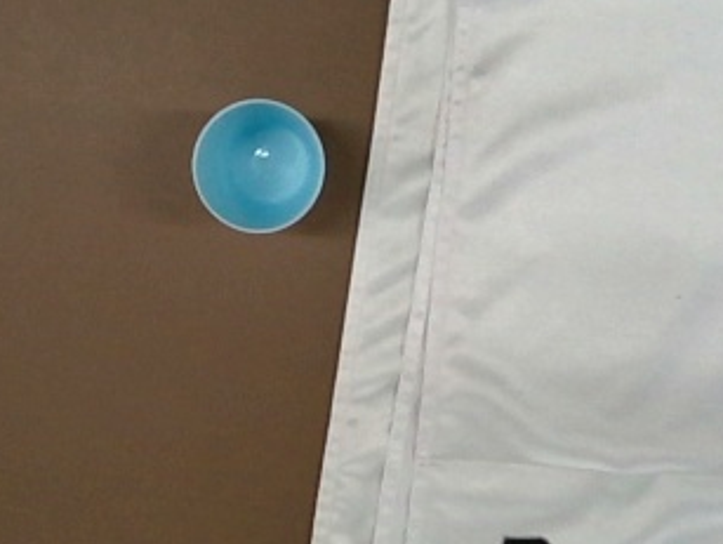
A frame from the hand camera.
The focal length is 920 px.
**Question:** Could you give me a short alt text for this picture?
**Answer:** Blue cup beside white cloth, seen from above

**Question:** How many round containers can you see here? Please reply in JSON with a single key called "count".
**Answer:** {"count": 1}

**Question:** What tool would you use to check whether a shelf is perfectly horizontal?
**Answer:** A spirit level

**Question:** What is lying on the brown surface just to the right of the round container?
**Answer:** A piece of white fabric is lying next to it on the right.

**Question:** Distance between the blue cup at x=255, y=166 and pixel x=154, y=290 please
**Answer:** 0.109 m

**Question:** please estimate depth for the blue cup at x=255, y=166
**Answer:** 0.600 m

